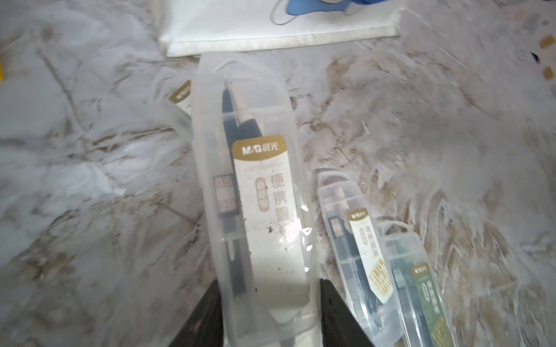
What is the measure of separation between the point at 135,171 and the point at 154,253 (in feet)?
0.195

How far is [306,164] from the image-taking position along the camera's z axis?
0.629 ft

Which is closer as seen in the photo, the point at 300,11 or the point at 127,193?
the point at 127,193

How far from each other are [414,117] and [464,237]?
0.481ft

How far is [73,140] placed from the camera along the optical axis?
14.1 centimetres

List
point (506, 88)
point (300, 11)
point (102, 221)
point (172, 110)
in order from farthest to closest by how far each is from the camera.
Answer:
1. point (506, 88)
2. point (300, 11)
3. point (172, 110)
4. point (102, 221)

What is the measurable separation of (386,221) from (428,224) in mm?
57

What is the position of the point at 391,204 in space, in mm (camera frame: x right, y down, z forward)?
(125, 24, 209)

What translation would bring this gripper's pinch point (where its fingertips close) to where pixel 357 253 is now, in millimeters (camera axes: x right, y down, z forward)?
(70, 8, 72)

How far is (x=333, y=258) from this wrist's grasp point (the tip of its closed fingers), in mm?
100

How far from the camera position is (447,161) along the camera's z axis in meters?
0.251

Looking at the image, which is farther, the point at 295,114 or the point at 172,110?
the point at 295,114

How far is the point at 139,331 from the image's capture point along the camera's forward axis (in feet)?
0.414

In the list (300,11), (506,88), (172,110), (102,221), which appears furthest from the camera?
(506,88)

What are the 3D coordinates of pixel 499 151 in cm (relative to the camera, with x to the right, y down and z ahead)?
(33.2, -4.0, 28.8)

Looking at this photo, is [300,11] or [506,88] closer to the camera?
[300,11]

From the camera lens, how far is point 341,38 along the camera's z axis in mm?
244

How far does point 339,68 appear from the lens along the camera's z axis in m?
0.236

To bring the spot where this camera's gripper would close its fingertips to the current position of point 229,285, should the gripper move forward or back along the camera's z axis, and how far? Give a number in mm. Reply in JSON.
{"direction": "back", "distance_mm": 17}

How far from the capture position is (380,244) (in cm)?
17.5

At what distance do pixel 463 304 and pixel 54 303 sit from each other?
34.9 centimetres

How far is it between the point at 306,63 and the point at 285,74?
0.032 meters

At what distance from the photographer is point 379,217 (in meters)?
0.201

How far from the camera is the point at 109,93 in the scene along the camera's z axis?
155 millimetres

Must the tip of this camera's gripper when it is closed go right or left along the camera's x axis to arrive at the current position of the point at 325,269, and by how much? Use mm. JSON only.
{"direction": "right", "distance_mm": 45}

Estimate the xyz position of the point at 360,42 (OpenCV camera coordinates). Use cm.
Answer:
(11.4, -17.0, 25.8)

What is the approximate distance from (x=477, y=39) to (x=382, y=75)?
265 millimetres
